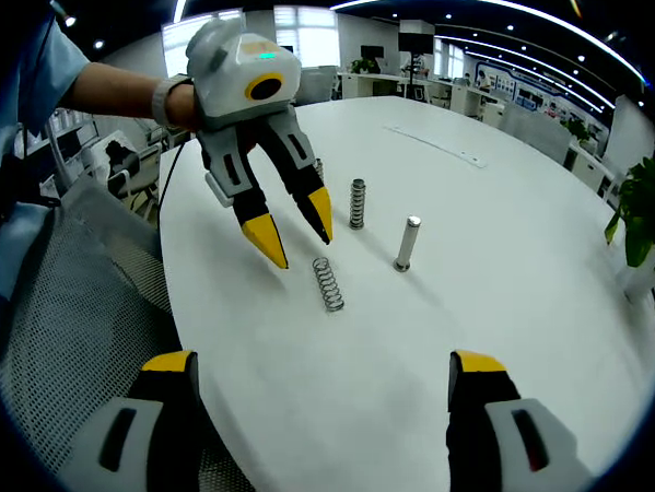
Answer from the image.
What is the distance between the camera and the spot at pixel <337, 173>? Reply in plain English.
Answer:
From the lens, the spot at pixel <337, 173> is about 371 mm away.
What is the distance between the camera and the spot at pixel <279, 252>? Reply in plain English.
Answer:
From the lens, the spot at pixel <279, 252> is about 182 mm away.
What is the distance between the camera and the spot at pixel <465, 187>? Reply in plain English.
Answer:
From the lens, the spot at pixel <465, 187> is about 337 mm away.
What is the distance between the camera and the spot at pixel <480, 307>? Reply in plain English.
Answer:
From the lens, the spot at pixel <480, 307> is about 183 mm away.
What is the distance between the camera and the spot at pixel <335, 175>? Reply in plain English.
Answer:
From the lens, the spot at pixel <335, 175> is about 367 mm away.
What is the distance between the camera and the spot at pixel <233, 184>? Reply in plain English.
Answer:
From the lens, the spot at pixel <233, 184> is about 163 mm away.
